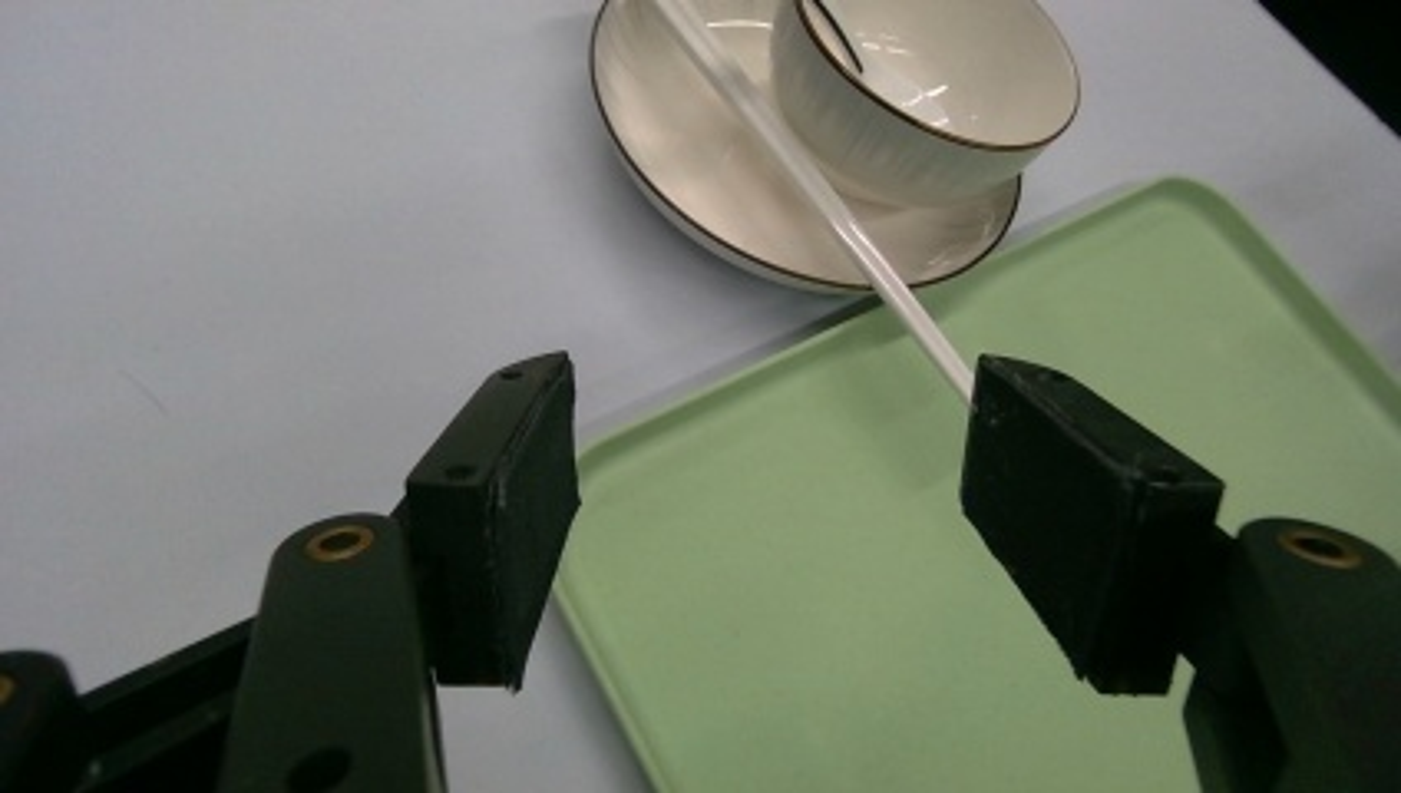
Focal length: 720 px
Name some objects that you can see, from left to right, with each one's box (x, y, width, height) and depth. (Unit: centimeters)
1. green tray: [558, 178, 843, 615]; 22.6 cm
2. white ceramic plate: [591, 0, 430, 291]; 28.6 cm
3. white ceramic bowl: [770, 0, 310, 205]; 29.0 cm

